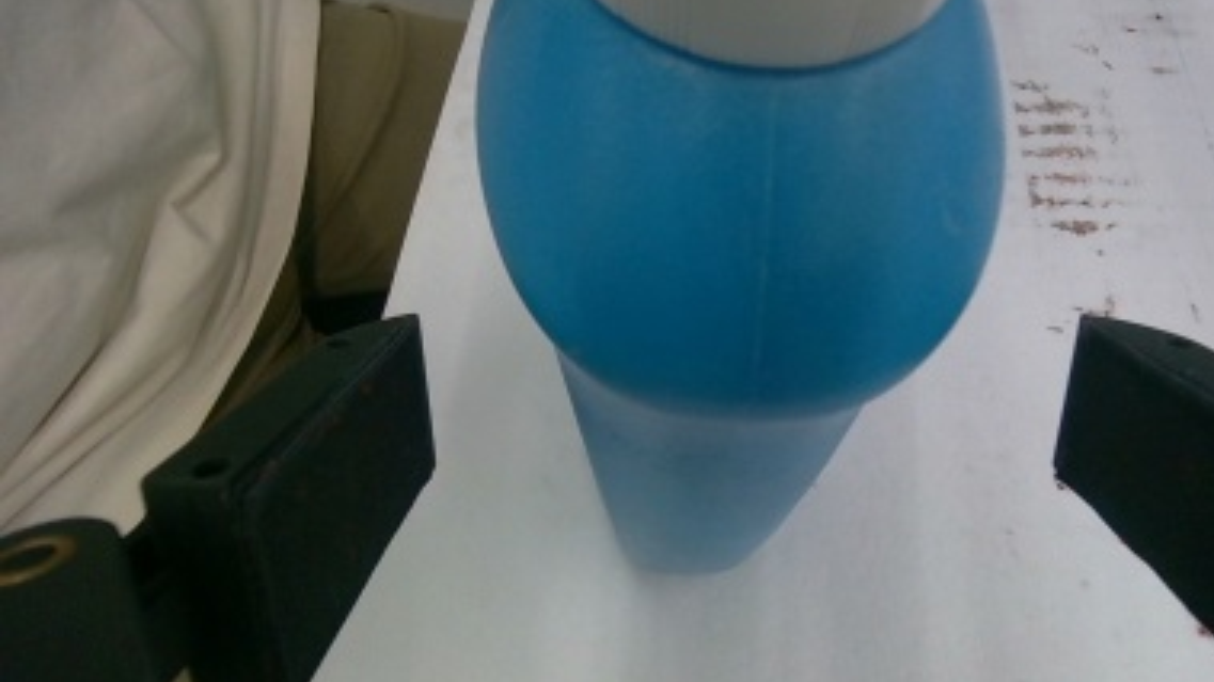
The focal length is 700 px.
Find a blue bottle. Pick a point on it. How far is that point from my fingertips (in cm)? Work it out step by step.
Where the fingertips would meet: pixel (733, 344), depth: about 11.2 cm
Blue bottle: pixel (754, 209), depth: about 5.4 cm
Ahead = object depth - fingertip depth = 5.4 - 11.2 = -5.8 cm
Right of the fingertips: about -0.3 cm
Down from the fingertips: about -1.4 cm
Total distance = sqrt(ahead^2 + right^2 + down^2) = sqrt((-5.8)^2 + (-0.3)^2 + (-1.4)^2) = 6.0 cm
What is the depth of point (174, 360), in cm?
28.6
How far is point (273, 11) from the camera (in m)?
0.350
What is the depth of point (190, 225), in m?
0.290
